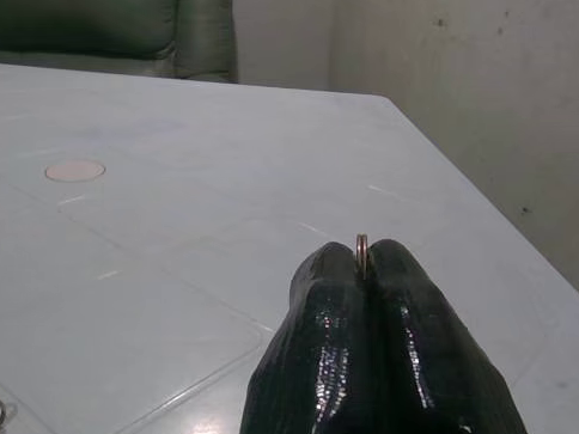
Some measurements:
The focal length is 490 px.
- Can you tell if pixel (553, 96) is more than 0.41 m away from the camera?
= yes
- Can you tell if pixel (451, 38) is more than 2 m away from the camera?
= no
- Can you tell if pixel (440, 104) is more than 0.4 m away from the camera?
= yes
